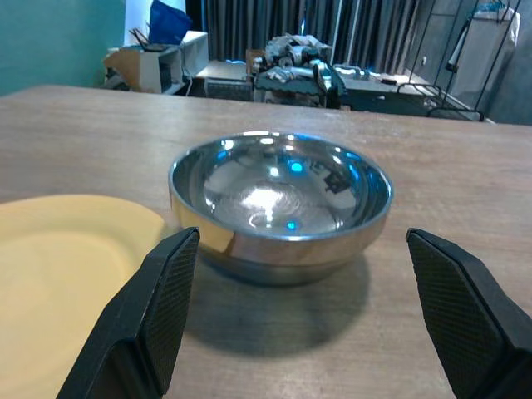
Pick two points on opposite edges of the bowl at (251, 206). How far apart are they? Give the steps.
Real span ≈ 13.6 cm
Opposite edges: (172, 200), (384, 217)
Span in pixels = √((384 - 172)² + (217 - 200)²) = 213 px
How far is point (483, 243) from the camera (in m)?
0.316
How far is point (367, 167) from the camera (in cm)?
27.5
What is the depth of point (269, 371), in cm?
19.0
